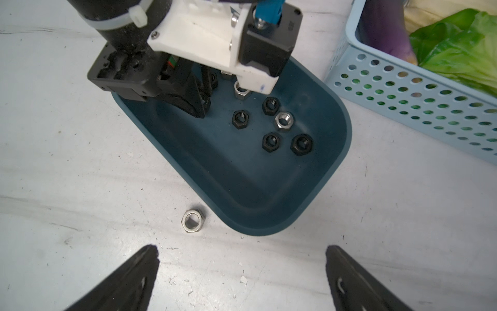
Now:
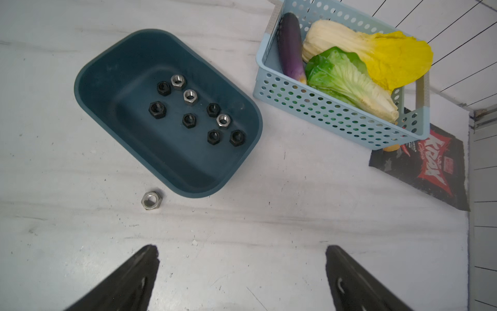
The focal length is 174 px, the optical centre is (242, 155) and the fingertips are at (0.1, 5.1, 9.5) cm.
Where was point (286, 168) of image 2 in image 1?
[367, 189]
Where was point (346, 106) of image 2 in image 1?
[495, 105]
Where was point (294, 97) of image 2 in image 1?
[395, 89]
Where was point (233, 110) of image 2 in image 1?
[298, 106]
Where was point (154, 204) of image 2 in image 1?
[197, 226]
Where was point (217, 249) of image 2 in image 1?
[272, 292]
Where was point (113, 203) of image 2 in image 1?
[150, 218]
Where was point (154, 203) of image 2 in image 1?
[197, 224]
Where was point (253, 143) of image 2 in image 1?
[337, 161]
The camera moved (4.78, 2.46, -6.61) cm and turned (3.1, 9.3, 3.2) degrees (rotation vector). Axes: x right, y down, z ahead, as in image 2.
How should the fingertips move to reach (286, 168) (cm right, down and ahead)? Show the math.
Match in image 1: (367, 189)
Lens distortion: small
Corrected for the turn = (367, 189) rotated by (-3.1, -9.3, -3.2) degrees = (331, 189)
Disparity in x = 331 − 286 = 45 px
Pixels from centre = 331 − 242 = 89 px
Depth = (focal length × move right − pixels from centre × move ahead) / disparity = (174 × 4.78 − 89 × (-6.61)) / 45 = (831.72 − (-588.29)) / 45 = 1420.01 / 45 = 31.6 cm
Right of the camera ≈ 8.0 cm
Down from the camera ≈ 2.0 cm
From the fingertips = (right, down, depth) − fingertips = (8.0, 2.0, 31.6) − (0.1, 5.1, 9.5) = (7.9, -3.1, 22.1) cm
Is that point where the fingertips would close? no
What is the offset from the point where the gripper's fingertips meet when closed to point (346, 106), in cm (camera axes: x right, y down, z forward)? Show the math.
Match in image 1: (495, 105)
Lens distortion: small
Corrected for the turn = (495, 105) rotated by (-3.1, -9.3, -3.2) degrees = (419, 112)
Disparity in x = 419 − 346 = 73 px
Pixels from centre = 419 − 242 = 177 px
Depth = (focal length × move right − pixels from centre × move ahead) / disparity = (174 × 4.78 − 177 × (-6.61)) / 73 = (831.72 − (-1169.97)) / 73 = 2001.69 / 73 = 27.4 cm
Right of the camera ≈ 16.5 cm
Down from the camera ≈ -7.2 cm
From the fingertips = (right, down, depth) − fingertips = (16.5, -7.2, 27.4) − (0.1, 5.1, 9.5) = (16.4, -12.3, 17.9) cm
Is that point where the fingertips would close? no
